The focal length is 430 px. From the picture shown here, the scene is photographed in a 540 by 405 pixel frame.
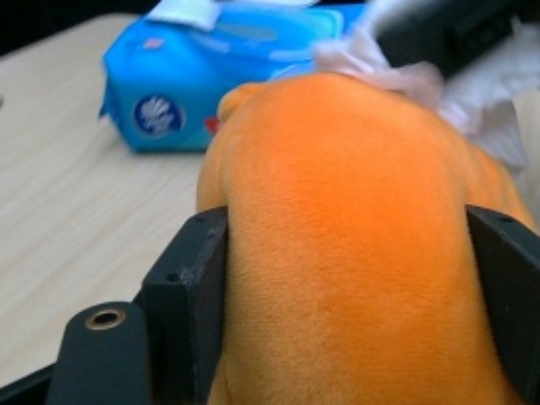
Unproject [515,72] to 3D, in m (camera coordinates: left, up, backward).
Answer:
(-0.078, 0.041, -0.130)

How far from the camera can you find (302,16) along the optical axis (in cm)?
32.5

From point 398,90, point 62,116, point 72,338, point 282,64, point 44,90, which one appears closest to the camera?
point 72,338

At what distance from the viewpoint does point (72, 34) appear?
54.6 cm

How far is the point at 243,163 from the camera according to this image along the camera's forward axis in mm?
89

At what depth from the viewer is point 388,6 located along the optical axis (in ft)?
0.401

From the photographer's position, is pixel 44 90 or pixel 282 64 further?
pixel 44 90

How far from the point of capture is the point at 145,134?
0.297 metres

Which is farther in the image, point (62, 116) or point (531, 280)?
point (62, 116)

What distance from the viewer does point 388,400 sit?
0.221ft

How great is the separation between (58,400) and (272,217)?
43mm

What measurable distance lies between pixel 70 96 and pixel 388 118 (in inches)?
15.04

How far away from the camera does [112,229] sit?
25.7cm

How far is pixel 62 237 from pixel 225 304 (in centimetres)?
20.6

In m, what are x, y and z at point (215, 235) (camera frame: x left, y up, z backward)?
(0.010, -0.006, -0.084)

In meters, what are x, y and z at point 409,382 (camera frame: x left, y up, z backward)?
(-0.023, -0.030, -0.068)

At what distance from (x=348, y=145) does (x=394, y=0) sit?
65 mm

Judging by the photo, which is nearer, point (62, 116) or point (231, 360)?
point (231, 360)

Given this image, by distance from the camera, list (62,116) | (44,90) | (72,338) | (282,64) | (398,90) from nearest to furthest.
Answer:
(72,338)
(398,90)
(282,64)
(62,116)
(44,90)

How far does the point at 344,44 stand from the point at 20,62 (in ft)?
1.541

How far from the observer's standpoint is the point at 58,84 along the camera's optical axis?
431mm

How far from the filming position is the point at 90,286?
22.5cm
